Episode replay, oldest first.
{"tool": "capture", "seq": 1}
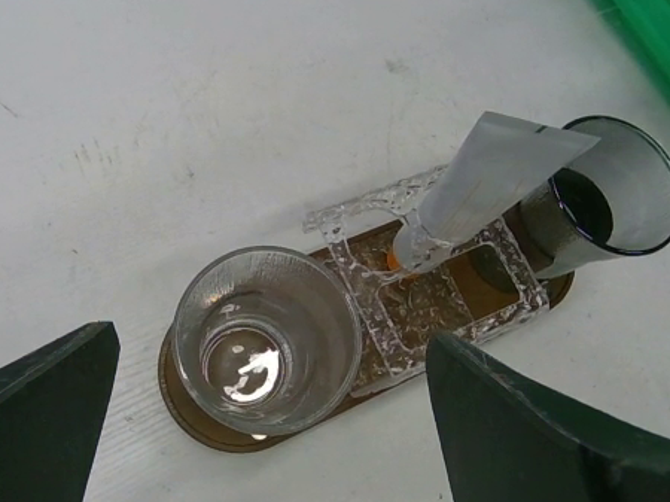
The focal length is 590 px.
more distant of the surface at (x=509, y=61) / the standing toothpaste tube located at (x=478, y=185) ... surface at (x=509, y=61)
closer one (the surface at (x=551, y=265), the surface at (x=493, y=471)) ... surface at (x=493, y=471)
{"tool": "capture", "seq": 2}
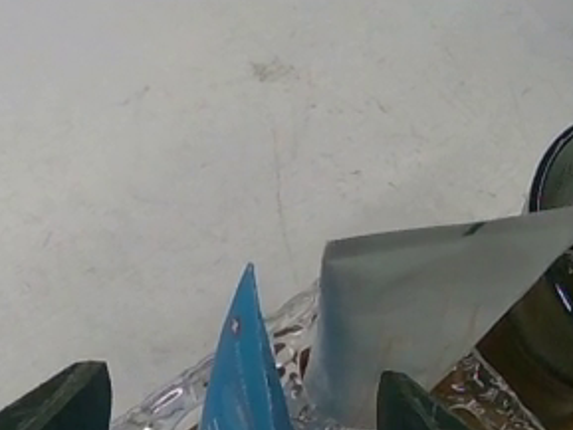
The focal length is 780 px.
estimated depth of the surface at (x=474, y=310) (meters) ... 0.16
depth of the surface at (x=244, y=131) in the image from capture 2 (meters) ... 0.37
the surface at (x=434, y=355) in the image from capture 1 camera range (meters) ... 0.15
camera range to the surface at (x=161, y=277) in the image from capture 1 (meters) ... 0.38
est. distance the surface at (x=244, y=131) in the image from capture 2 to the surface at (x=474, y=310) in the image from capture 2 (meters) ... 0.22
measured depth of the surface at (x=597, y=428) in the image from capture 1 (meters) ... 0.09
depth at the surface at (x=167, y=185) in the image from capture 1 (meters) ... 0.40
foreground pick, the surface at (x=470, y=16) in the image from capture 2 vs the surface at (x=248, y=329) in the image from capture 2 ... surface at (x=248, y=329) in the image from capture 2
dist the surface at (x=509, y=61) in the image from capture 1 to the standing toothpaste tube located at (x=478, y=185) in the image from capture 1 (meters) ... 0.29
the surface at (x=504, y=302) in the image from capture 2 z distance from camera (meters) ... 0.16
